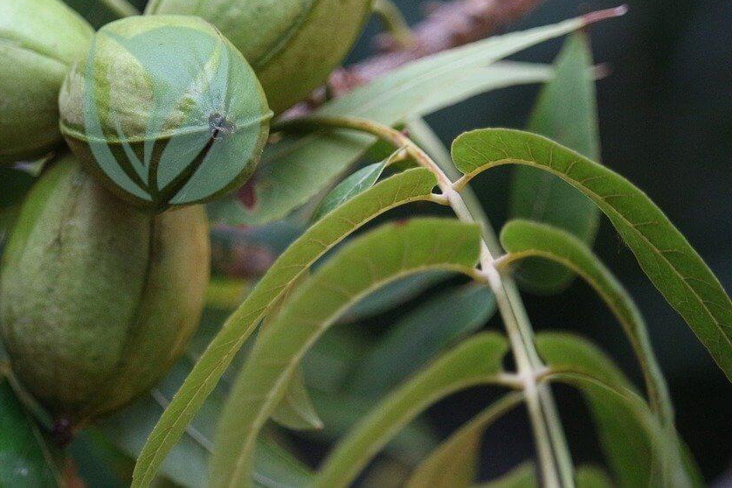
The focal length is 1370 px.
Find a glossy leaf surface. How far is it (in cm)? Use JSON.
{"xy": [264, 299], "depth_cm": 17.8}
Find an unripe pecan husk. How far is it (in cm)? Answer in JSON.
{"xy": [97, 293], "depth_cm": 19.9}
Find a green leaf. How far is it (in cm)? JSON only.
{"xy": [383, 106], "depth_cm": 21.9}
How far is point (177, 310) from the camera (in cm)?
20.5
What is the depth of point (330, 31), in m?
0.207
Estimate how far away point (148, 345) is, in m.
0.203
